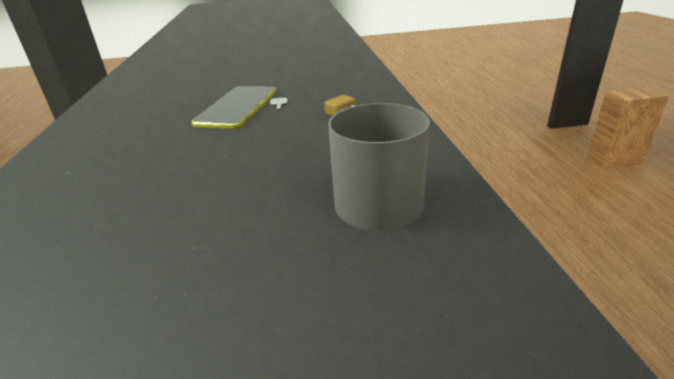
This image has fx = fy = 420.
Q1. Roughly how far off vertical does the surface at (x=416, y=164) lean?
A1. Approx. 0°

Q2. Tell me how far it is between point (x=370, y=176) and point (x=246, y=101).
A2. Approx. 36.2 cm

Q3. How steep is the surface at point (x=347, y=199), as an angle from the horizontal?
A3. Approx. 89°

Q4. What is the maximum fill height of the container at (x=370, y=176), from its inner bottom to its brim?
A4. Approx. 7.9 cm

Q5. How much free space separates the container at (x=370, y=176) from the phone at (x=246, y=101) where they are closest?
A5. Approx. 21.9 cm

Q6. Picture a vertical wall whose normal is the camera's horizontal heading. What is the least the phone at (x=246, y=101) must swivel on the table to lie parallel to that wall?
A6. Approx. 77°

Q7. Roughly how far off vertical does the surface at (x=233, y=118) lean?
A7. Approx. 89°

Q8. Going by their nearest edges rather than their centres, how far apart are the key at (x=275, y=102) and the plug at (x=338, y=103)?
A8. Approx. 7.2 cm

